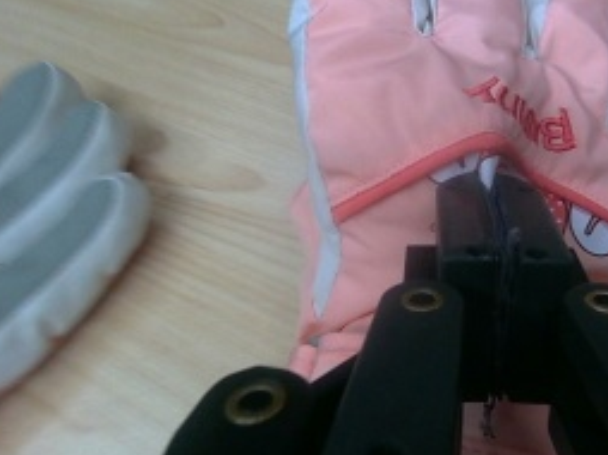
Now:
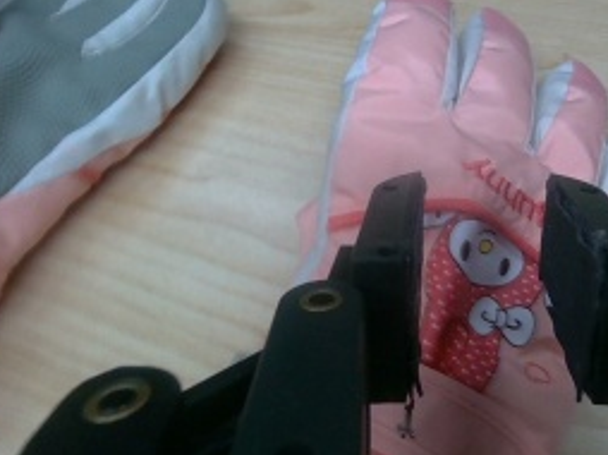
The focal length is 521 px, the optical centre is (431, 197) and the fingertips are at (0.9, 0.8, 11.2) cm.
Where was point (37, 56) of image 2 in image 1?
out of view
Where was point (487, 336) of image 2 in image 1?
out of view
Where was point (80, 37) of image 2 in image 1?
out of view
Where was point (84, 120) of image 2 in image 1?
out of view
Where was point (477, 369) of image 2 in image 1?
out of view
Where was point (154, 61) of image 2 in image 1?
[32, 291]
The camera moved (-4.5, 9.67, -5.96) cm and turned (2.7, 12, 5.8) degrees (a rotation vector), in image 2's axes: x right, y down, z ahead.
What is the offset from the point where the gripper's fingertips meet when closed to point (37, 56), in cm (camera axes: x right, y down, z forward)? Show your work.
Match in image 1: out of view, so can't triangulate
Depth ≈ 17.3 cm
Right of the camera = (x − centre x) × depth / focal length = (37 − 431) × 17.3 / 521 = -13.1 cm
Down from the camera = (y − centre y) × depth / focal length = (56 − 197) × 17.3 / 521 = -4.7 cm
From the fingertips = (right, down, depth) − fingertips = (-13.1, -4.7, 17.3) − (0.9, 0.8, 11.2) = (-14.0, -5.5, 6.1) cm
Between the fingers? no
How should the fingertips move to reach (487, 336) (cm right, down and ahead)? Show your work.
Match in image 1: out of view, so can't triangulate
Depth ≈ 13.1 cm
Right of the camera = (x − centre x) × depth / focal length = (487 − 431) × 13.1 / 521 = 1.4 cm
Down from the camera = (y − centre y) × depth / focal length = (336 − 197) × 13.1 / 521 = 3.5 cm
From the fingertips = (right, down, depth) − fingertips = (1.4, 3.5, 13.1) − (0.9, 0.8, 11.2) = (0.5, 2.7, 1.9) cm
Between the fingers? no
